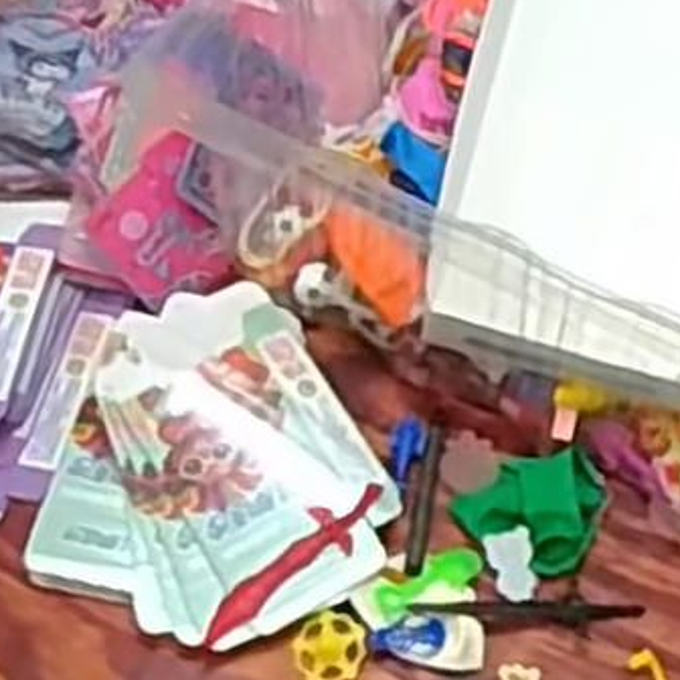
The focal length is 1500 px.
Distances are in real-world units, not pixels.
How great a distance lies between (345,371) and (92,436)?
11.9 centimetres

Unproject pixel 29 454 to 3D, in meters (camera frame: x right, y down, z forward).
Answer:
(-0.136, 0.050, 0.675)

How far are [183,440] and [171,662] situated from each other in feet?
0.309

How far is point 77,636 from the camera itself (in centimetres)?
63.0

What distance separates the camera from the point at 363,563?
2.097 feet

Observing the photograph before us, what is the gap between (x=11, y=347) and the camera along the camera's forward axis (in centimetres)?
68.3

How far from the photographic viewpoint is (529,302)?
60.3 centimetres

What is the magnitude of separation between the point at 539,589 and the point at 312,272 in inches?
7.16

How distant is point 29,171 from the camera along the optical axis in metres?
0.742

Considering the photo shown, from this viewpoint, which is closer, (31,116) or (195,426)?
(195,426)

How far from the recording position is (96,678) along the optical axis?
2.036 feet

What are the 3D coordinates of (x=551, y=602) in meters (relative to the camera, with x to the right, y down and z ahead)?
(0.090, 0.112, 0.640)

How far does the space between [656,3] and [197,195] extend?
288mm

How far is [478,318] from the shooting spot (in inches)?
25.45

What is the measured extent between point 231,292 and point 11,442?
11.8cm

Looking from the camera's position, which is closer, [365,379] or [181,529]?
[181,529]

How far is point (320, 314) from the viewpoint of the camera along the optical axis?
2.363 ft

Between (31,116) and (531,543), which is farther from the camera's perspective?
(31,116)

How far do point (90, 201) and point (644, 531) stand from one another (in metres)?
0.297

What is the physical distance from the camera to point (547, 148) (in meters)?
0.756

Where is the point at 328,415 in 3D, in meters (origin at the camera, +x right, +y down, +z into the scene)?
(-0.005, 0.033, 0.669)
